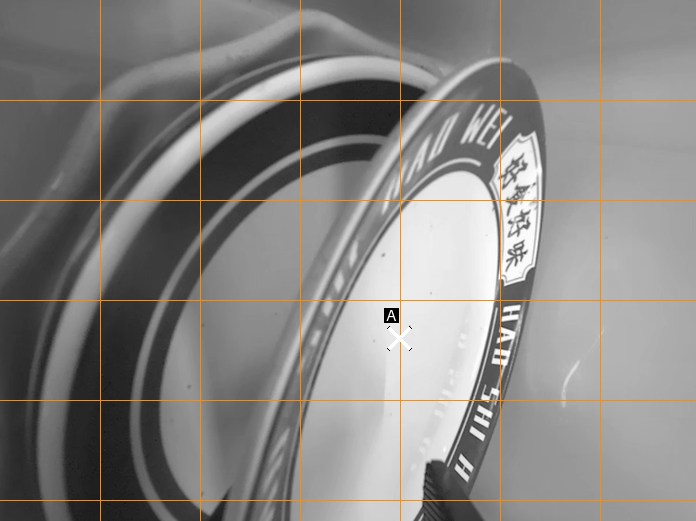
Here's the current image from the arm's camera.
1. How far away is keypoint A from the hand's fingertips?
about 4.6 centimeters
